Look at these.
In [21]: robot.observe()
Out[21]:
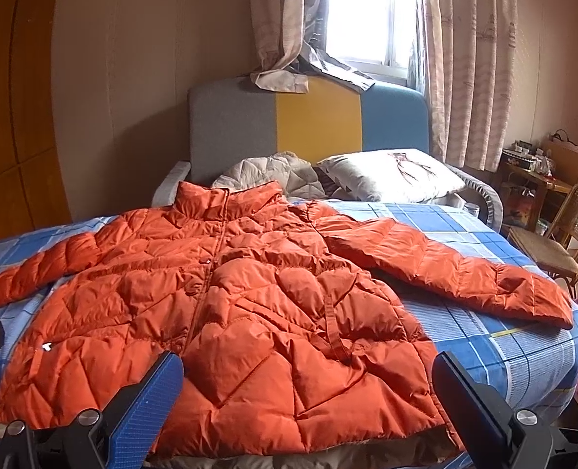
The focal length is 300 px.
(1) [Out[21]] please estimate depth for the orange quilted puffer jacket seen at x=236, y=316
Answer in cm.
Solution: approx. 27.9 centimetres
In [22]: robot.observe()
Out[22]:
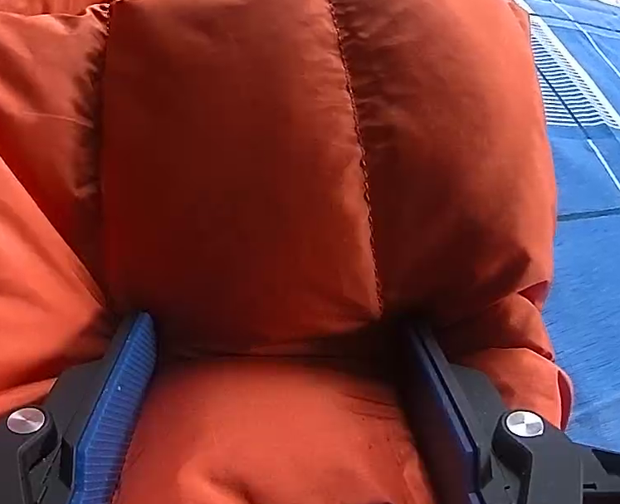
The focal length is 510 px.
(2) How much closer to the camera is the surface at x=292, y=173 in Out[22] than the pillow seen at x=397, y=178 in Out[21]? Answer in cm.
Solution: 88.6 centimetres
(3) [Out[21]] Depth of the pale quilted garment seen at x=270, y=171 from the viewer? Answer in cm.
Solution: approx. 112.9 centimetres
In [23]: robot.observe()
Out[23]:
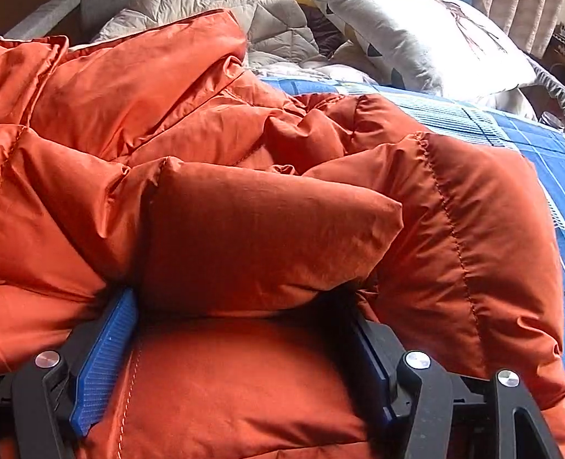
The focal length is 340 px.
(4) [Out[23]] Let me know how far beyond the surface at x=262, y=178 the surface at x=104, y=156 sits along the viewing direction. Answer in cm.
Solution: approx. 4.1 centimetres
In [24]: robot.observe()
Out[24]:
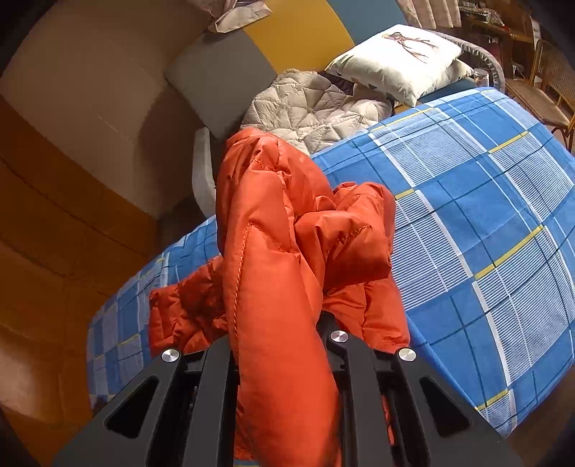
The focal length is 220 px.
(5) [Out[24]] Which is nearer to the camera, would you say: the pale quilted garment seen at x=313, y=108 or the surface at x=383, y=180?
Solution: the surface at x=383, y=180
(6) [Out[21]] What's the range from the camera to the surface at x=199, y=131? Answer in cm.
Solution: approx. 121.5 centimetres
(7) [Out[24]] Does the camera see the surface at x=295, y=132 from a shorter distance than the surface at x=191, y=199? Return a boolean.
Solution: true
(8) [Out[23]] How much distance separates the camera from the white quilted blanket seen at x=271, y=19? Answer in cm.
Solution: approx. 59.9 centimetres
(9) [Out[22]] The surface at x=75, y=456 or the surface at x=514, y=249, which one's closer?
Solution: the surface at x=75, y=456
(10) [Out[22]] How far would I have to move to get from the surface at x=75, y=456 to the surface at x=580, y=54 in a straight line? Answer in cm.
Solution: approx. 33.0 centimetres
